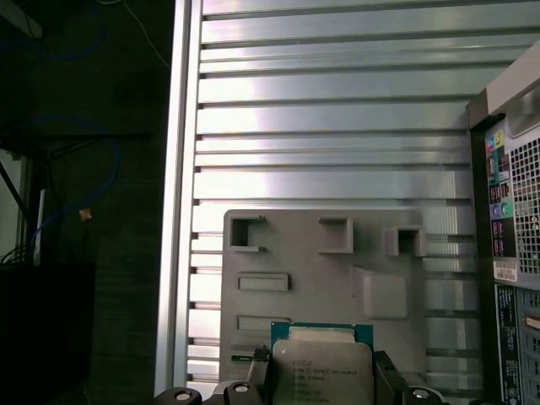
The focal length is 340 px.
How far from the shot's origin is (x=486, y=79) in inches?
14.70

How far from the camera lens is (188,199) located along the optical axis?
0.40 meters

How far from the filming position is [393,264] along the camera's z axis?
1.176 ft

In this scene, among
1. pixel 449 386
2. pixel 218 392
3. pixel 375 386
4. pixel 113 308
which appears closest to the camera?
pixel 218 392

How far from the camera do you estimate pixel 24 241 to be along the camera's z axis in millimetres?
1273

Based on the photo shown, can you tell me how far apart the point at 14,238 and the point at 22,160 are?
295 mm

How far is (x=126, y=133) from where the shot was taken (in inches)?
52.91

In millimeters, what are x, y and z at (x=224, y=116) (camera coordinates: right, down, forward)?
(-55, -112, 409)

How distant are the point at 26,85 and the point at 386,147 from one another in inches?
64.62

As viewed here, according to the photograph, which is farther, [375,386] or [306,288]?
[306,288]

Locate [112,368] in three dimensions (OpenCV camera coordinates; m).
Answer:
(-0.595, 0.613, 1.260)

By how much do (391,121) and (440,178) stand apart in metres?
0.08

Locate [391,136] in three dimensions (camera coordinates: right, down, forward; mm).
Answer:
(139, -81, 380)

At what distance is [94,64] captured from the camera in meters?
1.40

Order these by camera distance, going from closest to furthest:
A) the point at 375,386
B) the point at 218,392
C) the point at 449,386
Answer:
the point at 218,392, the point at 375,386, the point at 449,386

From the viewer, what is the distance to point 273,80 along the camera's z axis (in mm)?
404

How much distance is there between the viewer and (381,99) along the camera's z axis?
385 mm

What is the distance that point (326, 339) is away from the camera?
0.494 ft

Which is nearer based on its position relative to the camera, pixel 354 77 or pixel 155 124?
pixel 354 77

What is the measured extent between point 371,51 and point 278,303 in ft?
1.02

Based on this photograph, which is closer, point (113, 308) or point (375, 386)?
point (375, 386)

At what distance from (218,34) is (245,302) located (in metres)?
0.33

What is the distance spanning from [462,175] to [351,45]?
0.20m
